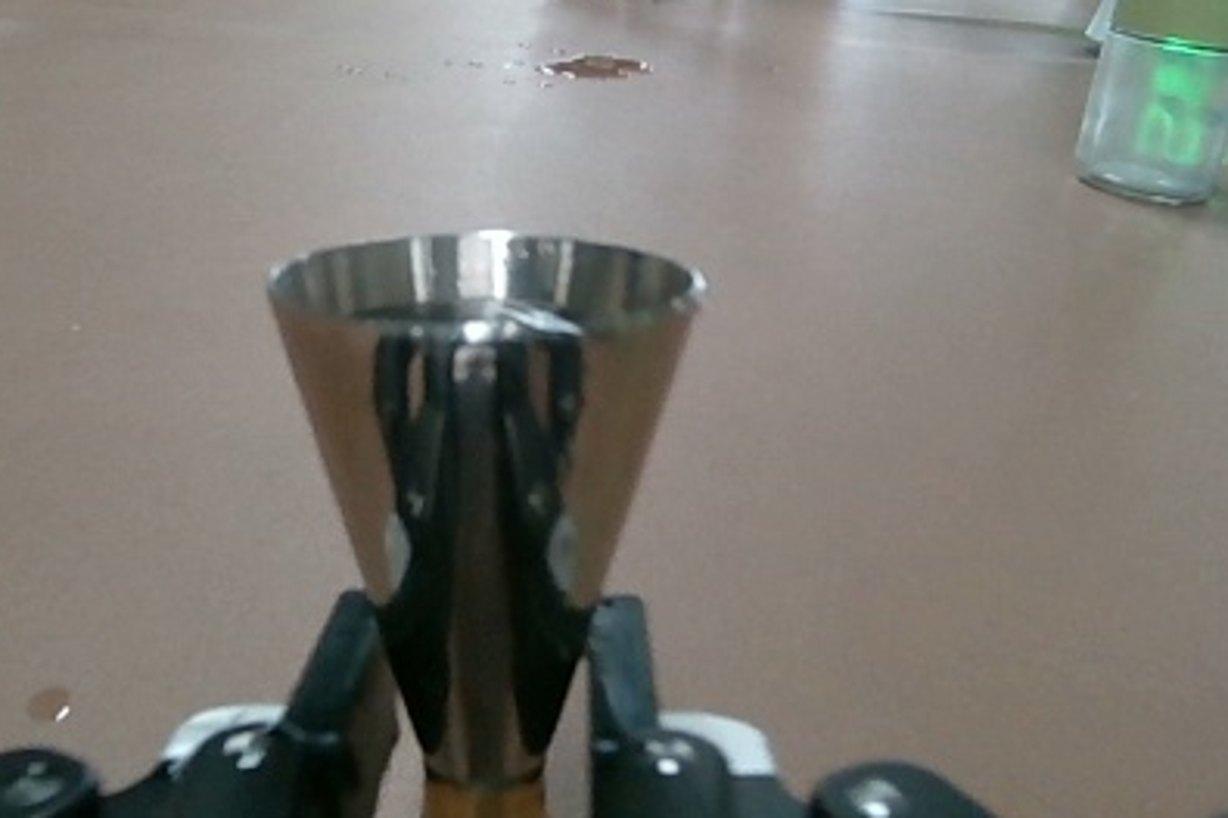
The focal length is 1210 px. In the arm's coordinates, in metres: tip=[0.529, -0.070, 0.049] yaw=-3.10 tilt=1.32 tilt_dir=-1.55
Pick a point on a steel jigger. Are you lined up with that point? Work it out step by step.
Steel jigger: pixel (483, 483)
Going straight down, the gripper lands at: (487, 702)
Gap right in the image: about 0.000 m
Gap up in the image: about -0.035 m, ignoring height (the point only appears above the landing spot because of the viewpoint)
Image right, in the arm's axes = (cos(yaw), sin(yaw)) = (cos(-3.10), sin(-3.10)) = (-0.999, -0.042)
Image up, in the arm's axes = (-sin(yaw), cos(yaw)) = (0.042, -0.999)
Move = gap right * image right + gap up * image up = 0.000 * (-0.999, -0.042) + (-0.035) * (0.042, -0.999) = (-0.001, 0.035) m
Goal = tip + move = (0.529, -0.070) + (-0.001, 0.035) = (0.528, -0.035) m
Length of the move = sqrt((-0.001)^2 + 0.035^2) = 0.035 m
Lined up (within 0.02 m)? 0.035 >= 0.02, so no
